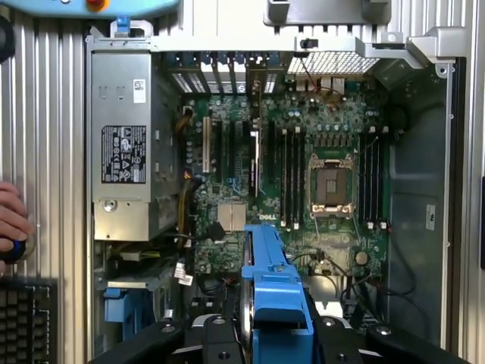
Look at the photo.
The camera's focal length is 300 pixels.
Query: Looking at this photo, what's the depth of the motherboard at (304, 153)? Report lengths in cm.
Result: 46.9 cm
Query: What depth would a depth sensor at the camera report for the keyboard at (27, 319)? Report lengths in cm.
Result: 47.5 cm
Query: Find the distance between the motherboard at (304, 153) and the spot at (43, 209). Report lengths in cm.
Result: 44.9 cm
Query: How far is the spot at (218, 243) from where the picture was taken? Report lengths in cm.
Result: 48.0 cm
